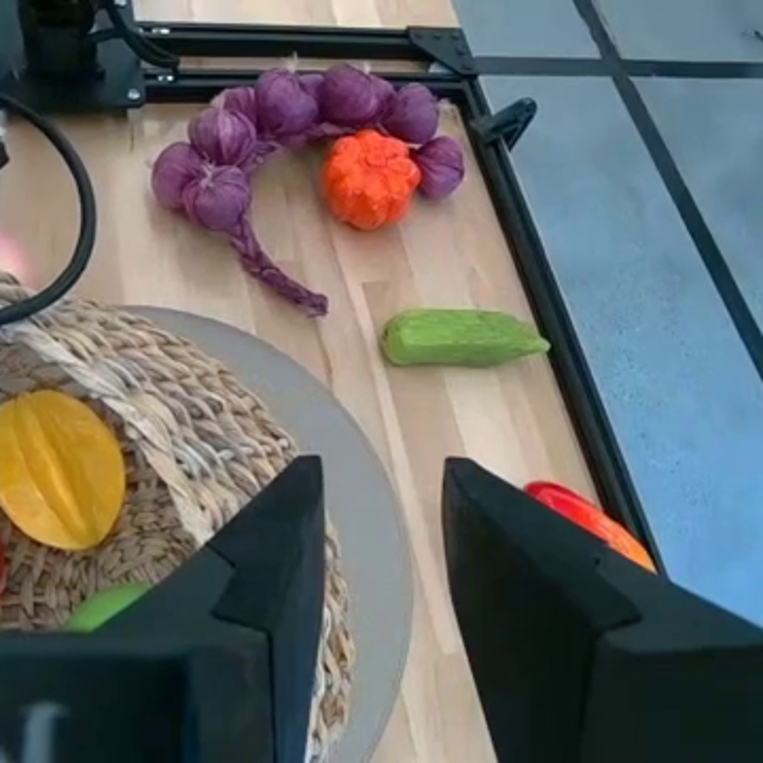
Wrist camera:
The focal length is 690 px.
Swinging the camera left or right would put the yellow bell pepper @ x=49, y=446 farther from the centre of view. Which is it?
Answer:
Right
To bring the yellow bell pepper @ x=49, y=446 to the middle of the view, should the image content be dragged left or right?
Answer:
Right
